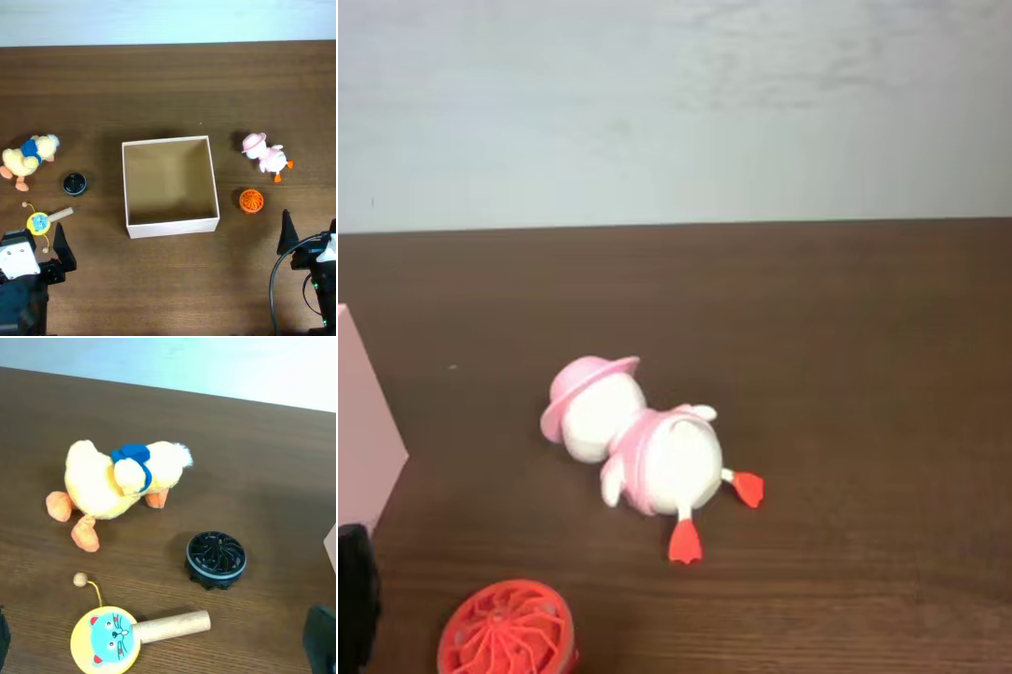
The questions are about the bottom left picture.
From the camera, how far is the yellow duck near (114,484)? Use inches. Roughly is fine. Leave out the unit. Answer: 11
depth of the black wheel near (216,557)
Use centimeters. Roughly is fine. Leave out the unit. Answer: 27
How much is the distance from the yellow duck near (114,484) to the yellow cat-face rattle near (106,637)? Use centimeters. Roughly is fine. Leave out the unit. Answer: 13
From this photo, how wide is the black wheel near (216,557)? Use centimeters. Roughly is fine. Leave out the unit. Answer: 5
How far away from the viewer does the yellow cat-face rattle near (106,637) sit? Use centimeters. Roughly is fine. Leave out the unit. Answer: 22
